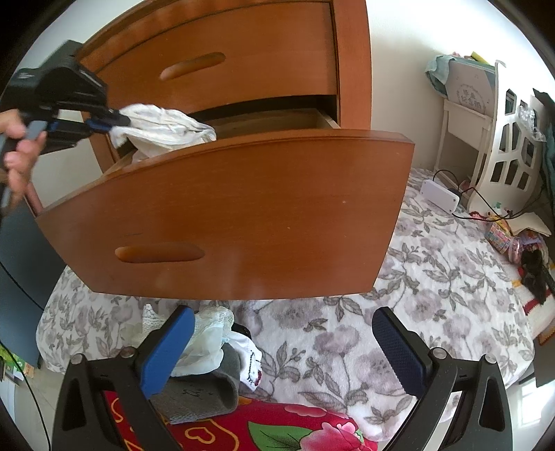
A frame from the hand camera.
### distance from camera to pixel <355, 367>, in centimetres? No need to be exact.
24 cm from the camera.

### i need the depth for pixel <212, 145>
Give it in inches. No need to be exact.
I'd estimate 4 in.

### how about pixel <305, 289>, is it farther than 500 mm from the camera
No

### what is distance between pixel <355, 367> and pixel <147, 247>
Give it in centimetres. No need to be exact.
Estimated: 28 cm.

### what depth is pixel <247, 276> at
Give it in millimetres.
That's 172 mm.

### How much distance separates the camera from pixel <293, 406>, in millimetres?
Roughly 145 mm from the viewpoint.

